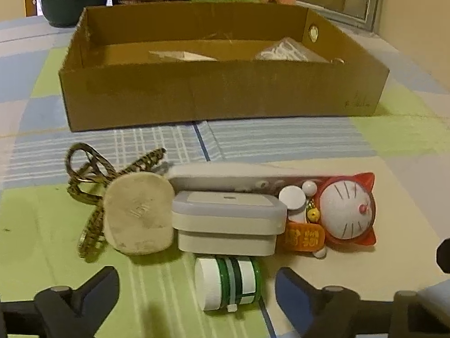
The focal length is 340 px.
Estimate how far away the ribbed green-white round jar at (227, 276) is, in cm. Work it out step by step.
True span ≈ 3.2 cm
Endpoints: (227, 256), (228, 313)
Apparent span = √((228 − 227)² + (313 − 256)²) = 57 px
Distance from the camera = focal length × true span / apparent span = 340 × 3.2 / 57 = 19.1 cm
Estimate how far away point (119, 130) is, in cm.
30.7
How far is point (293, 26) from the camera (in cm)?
47.1
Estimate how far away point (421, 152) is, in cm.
31.8
